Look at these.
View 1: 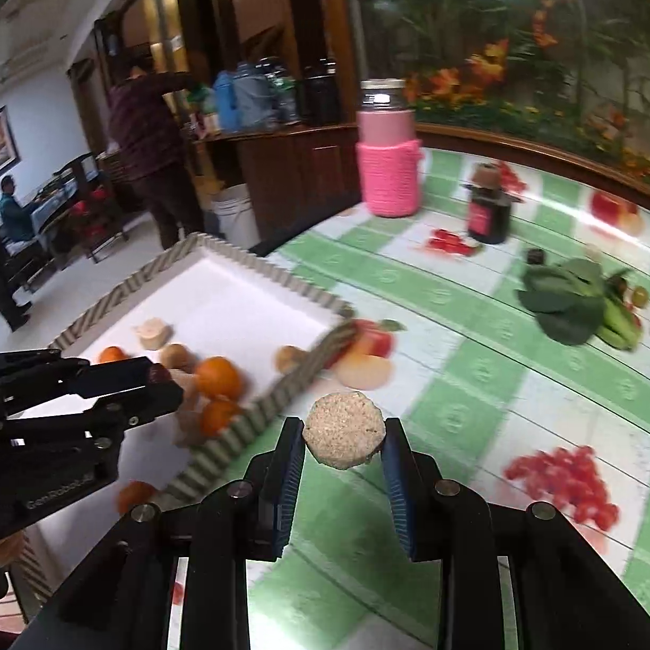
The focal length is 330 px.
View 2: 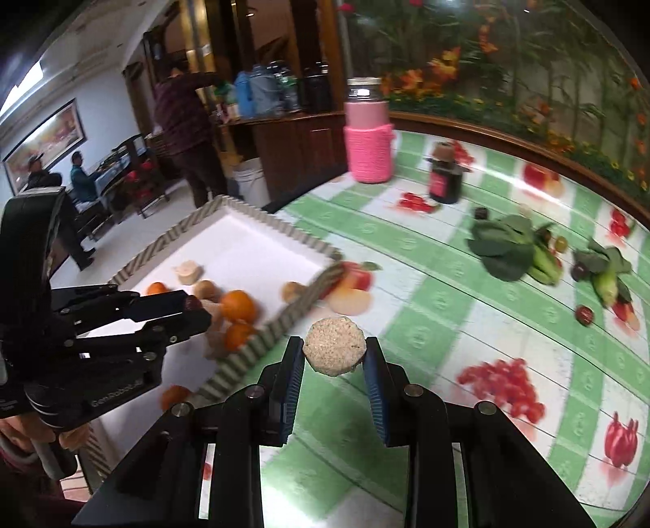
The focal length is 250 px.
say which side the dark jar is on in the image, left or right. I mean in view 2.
right
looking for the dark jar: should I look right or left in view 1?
right
